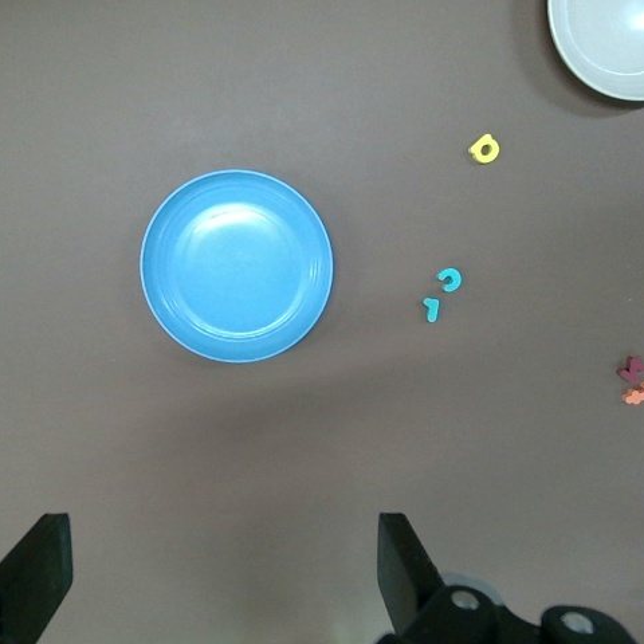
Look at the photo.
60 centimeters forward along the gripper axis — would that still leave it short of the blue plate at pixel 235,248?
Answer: no
